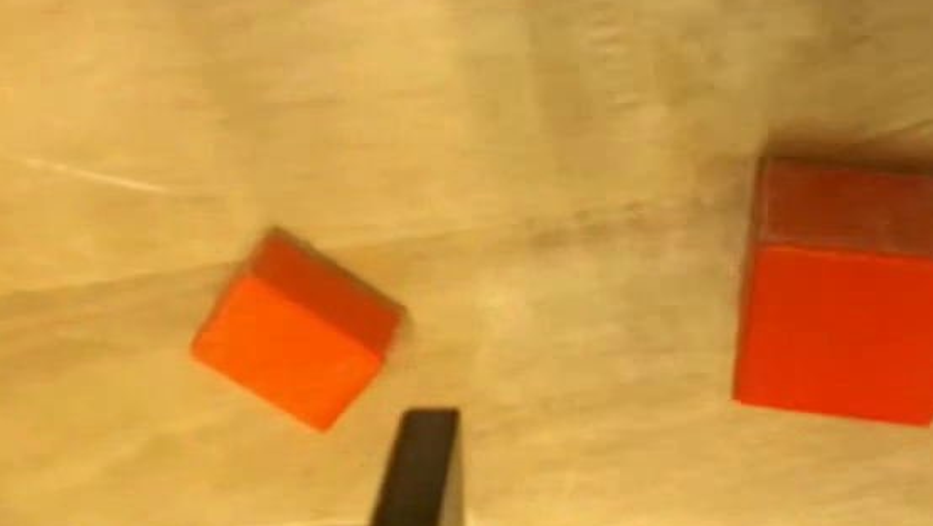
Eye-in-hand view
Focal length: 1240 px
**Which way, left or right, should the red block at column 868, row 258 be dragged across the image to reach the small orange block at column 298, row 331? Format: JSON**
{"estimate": "left"}

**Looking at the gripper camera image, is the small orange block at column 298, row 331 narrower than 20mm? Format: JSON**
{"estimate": false}

